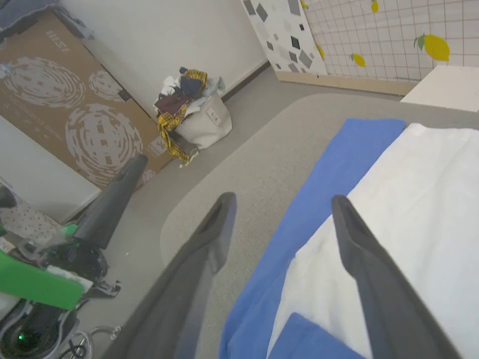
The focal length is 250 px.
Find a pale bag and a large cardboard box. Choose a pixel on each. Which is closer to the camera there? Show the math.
Pale bag: pixel (200, 120), depth: about 156.3 cm
Large cardboard box: pixel (50, 99), depth: about 132.9 cm
Depths: 132.9 < 156.3
Answer: large cardboard box
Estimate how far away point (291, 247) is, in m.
0.31
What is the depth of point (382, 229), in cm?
27.2
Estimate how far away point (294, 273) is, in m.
0.28
